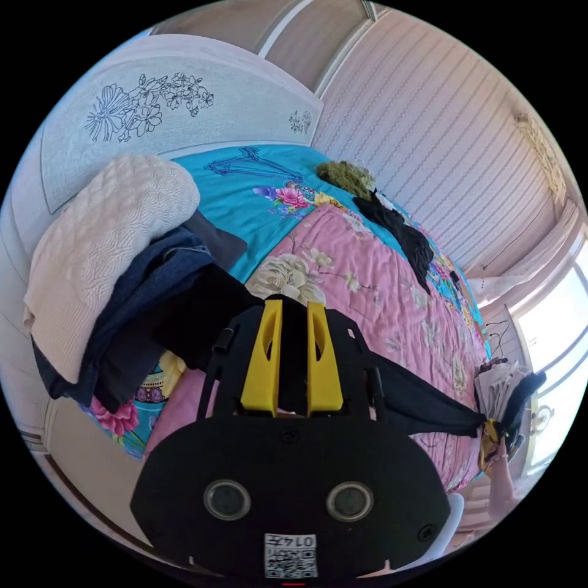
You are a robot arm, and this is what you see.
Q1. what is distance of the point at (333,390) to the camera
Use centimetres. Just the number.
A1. 6.6

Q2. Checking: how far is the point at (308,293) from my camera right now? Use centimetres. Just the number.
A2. 40.9

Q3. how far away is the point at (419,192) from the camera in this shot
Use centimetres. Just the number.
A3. 147.0

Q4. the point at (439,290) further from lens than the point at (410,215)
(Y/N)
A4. N

